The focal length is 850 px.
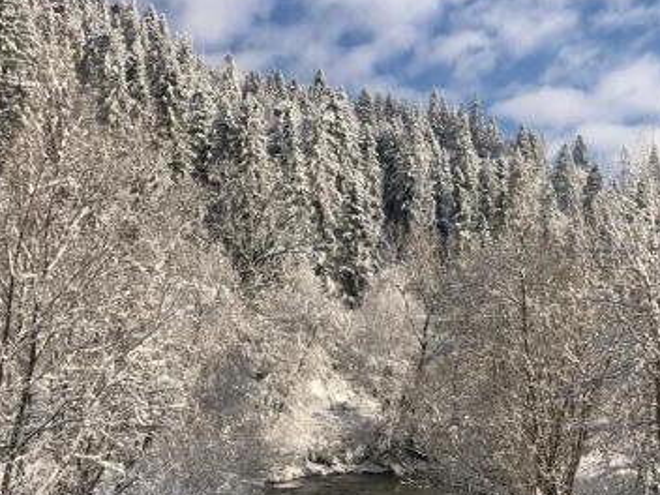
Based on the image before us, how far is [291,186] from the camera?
58998 mm

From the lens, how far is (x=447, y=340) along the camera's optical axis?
134 feet

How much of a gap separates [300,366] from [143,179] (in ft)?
109

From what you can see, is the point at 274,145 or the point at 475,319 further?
the point at 274,145

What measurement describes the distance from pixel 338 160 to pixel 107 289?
6197 centimetres

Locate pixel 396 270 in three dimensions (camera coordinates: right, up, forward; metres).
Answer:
(4.86, -1.74, 62.22)

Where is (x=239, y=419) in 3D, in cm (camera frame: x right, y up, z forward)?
(-326, -614, 2997)

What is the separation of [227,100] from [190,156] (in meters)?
14.1

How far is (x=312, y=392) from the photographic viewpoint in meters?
48.3

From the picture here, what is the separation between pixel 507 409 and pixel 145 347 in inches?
732

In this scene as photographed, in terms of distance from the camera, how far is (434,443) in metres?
33.5

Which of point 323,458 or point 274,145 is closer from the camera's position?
point 323,458

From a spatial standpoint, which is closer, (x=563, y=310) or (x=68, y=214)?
(x=68, y=214)

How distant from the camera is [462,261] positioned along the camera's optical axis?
42.2 meters

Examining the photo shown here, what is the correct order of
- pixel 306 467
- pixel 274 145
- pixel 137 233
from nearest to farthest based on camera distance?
pixel 137 233 < pixel 306 467 < pixel 274 145

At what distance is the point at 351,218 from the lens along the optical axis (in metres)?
69.1

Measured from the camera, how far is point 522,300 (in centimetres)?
2957

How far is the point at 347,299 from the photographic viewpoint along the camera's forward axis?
65.0 m

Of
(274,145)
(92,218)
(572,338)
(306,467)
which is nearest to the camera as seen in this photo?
(92,218)

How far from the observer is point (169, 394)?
13977mm

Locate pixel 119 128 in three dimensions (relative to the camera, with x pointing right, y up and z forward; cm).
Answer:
(-329, 185, 1323)

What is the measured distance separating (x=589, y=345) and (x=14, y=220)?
2009cm

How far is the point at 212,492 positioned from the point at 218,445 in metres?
1.25
